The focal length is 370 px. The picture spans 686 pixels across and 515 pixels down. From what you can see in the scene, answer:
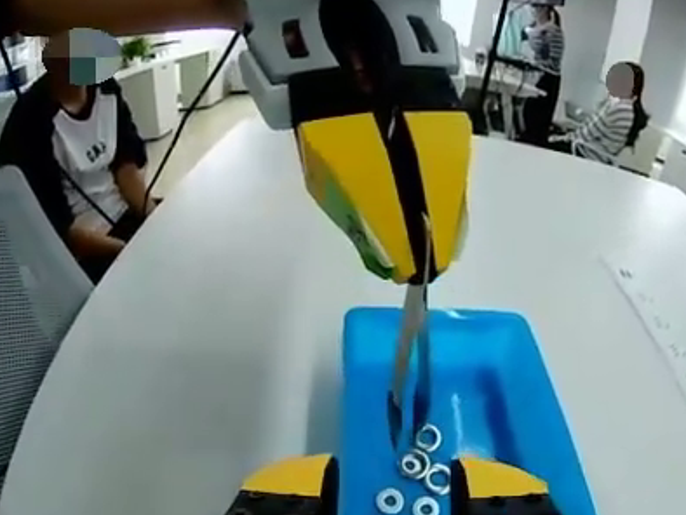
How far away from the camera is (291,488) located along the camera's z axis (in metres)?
0.081

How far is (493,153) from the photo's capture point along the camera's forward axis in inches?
25.88

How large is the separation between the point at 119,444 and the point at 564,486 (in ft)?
0.900

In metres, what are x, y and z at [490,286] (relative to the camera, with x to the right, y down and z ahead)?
(0.140, 0.026, 0.332)

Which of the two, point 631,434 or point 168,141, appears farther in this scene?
point 168,141

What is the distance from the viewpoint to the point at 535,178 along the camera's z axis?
0.578 meters

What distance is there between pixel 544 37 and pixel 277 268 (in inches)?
78.91

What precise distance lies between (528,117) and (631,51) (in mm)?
2277

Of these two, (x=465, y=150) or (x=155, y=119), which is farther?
(x=155, y=119)

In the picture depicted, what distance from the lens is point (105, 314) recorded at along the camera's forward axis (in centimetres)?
28.7

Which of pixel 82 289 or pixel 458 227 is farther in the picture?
pixel 82 289

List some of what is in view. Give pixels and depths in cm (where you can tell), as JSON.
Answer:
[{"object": "washers", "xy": [427, 510], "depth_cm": 16.6}, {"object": "tweezers", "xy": [408, 345]}, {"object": "container", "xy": [509, 374], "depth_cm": 22.4}]

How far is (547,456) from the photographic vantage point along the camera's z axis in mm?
160

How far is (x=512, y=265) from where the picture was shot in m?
0.361

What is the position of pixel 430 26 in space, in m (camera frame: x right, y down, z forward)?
(0.030, -0.090, 0.119)

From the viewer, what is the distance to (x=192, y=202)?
1.478 feet

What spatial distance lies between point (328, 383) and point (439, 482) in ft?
0.331

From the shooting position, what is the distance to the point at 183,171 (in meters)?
2.358
